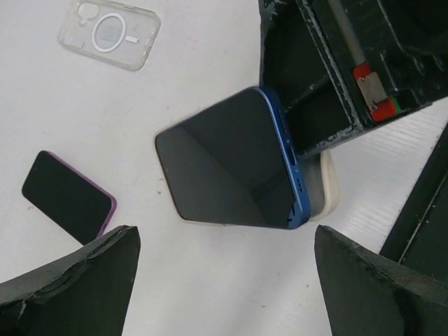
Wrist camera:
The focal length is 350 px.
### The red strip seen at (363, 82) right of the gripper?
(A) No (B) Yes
(B) Yes

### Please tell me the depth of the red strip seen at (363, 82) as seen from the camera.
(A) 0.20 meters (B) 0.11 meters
(B) 0.11 meters

